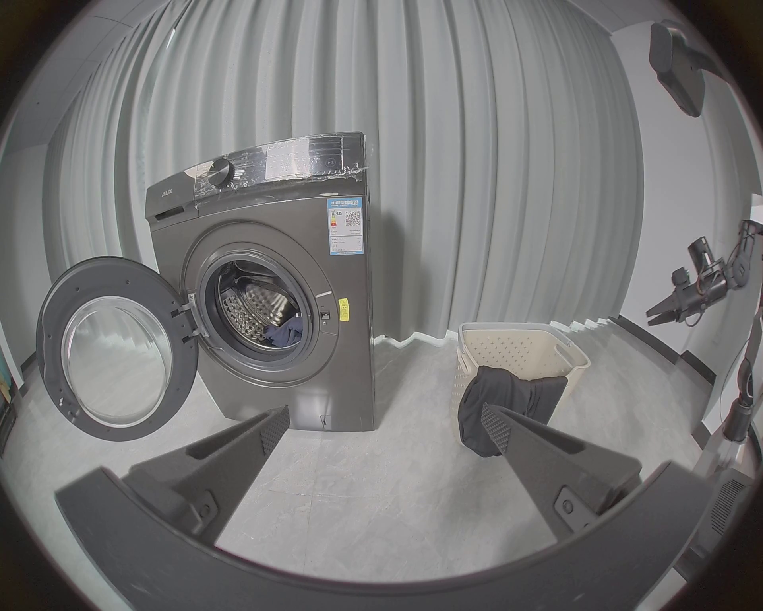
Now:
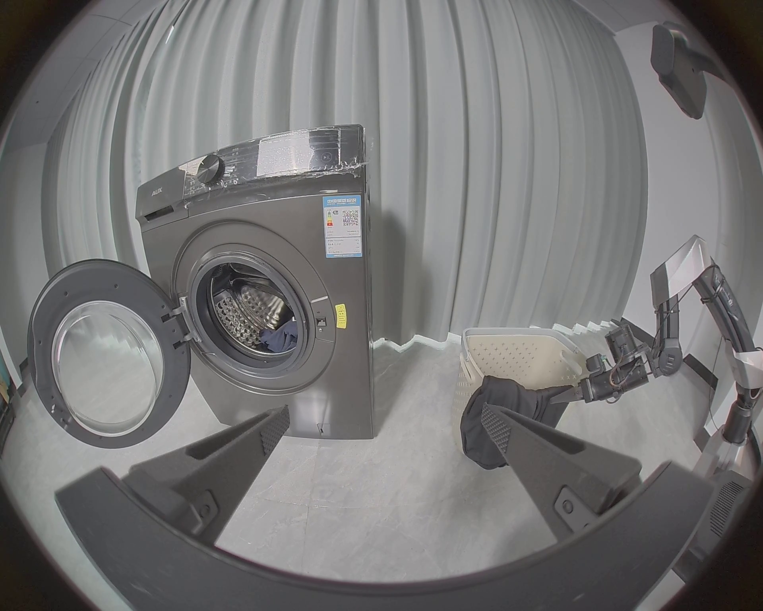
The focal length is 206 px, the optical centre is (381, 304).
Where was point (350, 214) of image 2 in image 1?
[353, 215]
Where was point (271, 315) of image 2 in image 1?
[274, 312]
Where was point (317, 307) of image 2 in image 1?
[322, 302]
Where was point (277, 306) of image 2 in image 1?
[280, 304]
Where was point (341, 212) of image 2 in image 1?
[344, 213]
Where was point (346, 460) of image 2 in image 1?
[348, 452]
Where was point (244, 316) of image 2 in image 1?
[248, 313]
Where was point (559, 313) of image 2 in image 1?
[556, 310]
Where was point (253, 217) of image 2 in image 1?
[262, 217]
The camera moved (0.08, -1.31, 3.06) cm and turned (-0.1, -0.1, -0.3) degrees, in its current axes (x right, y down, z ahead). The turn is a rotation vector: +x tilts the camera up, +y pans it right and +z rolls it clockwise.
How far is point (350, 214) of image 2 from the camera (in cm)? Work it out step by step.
In image 1: (353, 215)
Lens distortion: small
With the camera's turn undone = (353, 215) rotated by (0.1, 0.1, 0.3) degrees = (354, 214)
Shift in x = 354 - 350 = 4 px, too small to triangulate
Depth ~ 34.2 cm
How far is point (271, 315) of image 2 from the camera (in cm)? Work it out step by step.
In image 1: (274, 312)
Lens distortion: too large to triangulate
Depth ~ 77.5 cm
